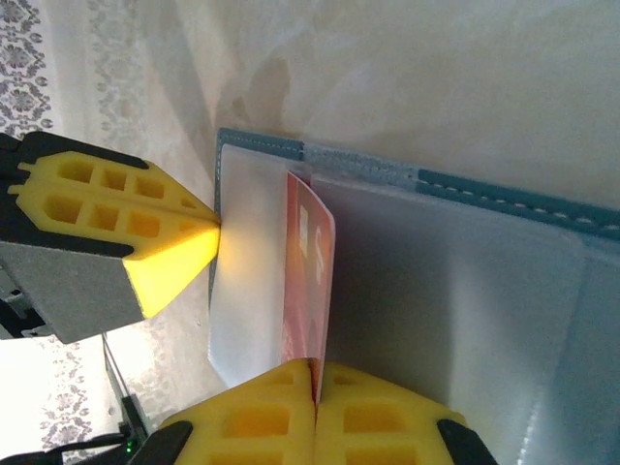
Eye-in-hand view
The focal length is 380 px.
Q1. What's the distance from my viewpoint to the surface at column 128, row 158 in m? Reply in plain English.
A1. Judging by eye, the surface at column 128, row 158 is 0.144m from the camera.

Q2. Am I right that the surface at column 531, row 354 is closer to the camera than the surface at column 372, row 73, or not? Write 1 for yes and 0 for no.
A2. 1

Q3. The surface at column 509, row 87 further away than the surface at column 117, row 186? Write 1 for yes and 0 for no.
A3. 0

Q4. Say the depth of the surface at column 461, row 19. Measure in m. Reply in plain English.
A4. Along the camera's viewing axis, the surface at column 461, row 19 is 0.067m out.

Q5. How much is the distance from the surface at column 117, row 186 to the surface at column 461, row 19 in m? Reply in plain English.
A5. The 3D distance between the surface at column 117, row 186 and the surface at column 461, row 19 comes to 0.124m.

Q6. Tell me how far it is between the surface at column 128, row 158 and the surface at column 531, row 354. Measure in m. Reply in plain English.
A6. The distance of the surface at column 128, row 158 from the surface at column 531, row 354 is about 0.143m.

